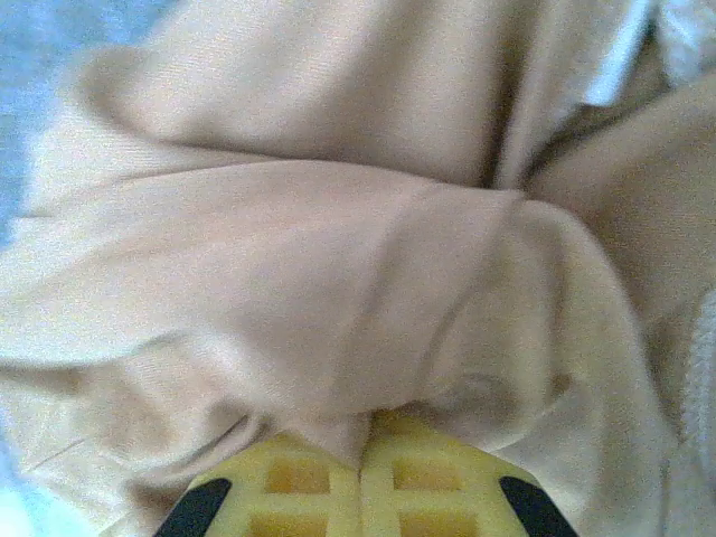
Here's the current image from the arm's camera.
the tan cloth at (314,257) camera range (centimetres) ... 8.7
distance between the tan cloth at (314,257) and the pale strip at (621,57) (centimetres) ... 6.7
lens-to-pale strip at (621,57) distance (centimetres) ... 7.8
camera-nearest of the surface at (434,153) and the surface at (316,448) ... surface at (316,448)
